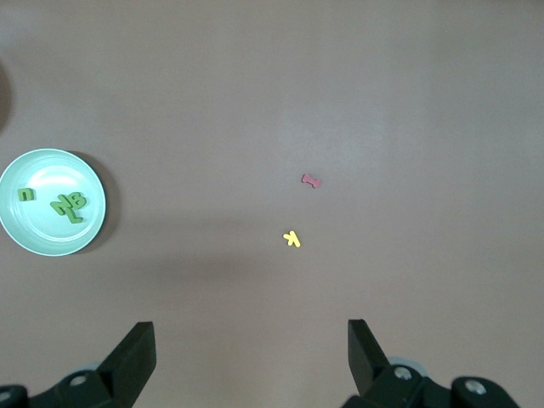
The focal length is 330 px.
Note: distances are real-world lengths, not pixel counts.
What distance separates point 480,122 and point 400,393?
61.8cm

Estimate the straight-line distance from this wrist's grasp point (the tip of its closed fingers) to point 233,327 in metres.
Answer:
0.489

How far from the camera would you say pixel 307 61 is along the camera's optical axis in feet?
1.842

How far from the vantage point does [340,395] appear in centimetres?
63.3

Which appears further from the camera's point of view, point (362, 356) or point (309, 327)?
point (309, 327)

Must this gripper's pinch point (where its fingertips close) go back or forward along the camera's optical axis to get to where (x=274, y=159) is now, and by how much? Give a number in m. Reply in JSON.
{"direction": "forward", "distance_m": 0.417}

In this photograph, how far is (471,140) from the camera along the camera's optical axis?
22.86 inches

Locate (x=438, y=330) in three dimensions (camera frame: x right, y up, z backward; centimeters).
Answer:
(31.2, -23.8, -62.1)

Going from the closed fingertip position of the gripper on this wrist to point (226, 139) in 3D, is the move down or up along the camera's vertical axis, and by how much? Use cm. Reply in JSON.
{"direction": "up", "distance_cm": 17.4}

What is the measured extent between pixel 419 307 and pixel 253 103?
19.02 inches

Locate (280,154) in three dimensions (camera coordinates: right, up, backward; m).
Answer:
(0.012, 0.090, -0.580)

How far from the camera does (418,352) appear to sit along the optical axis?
0.624m

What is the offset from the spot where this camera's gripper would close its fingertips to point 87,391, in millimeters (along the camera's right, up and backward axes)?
(-45, 4, 66)

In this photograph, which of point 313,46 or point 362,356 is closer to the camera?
point 362,356

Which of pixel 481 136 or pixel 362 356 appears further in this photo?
pixel 481 136

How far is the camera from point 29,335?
60.9 centimetres

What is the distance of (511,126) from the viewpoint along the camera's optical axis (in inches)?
22.79

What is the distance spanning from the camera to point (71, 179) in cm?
57.6

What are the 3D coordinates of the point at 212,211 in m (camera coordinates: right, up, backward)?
(-0.110, -0.011, -0.591)

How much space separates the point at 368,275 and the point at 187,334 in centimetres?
35.7

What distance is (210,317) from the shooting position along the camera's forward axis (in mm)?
615

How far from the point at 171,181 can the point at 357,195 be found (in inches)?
13.10

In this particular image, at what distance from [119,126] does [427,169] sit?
55.1 cm

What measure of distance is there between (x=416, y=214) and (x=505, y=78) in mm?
281

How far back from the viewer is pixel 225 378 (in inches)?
24.77
